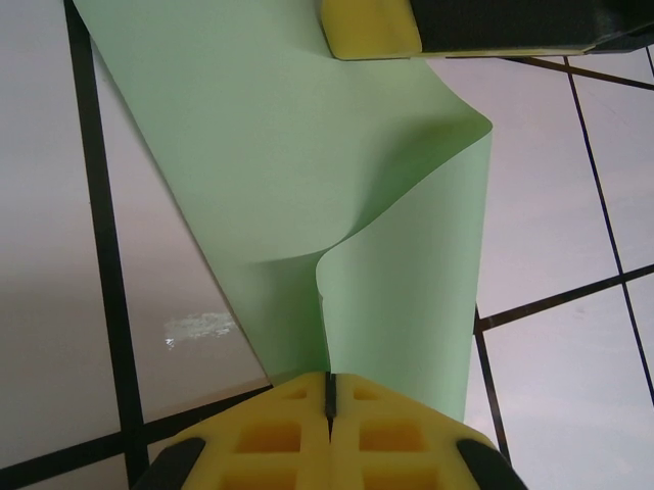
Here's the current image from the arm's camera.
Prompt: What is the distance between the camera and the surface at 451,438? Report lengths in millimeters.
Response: 64 millimeters

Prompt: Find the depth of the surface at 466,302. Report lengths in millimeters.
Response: 123 millimeters

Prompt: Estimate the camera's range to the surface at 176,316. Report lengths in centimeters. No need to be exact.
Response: 8 centimeters

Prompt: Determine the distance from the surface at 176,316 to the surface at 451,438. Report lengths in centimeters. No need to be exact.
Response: 6 centimeters

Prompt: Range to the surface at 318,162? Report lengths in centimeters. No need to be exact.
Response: 11 centimeters

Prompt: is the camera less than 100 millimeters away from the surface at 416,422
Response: Yep

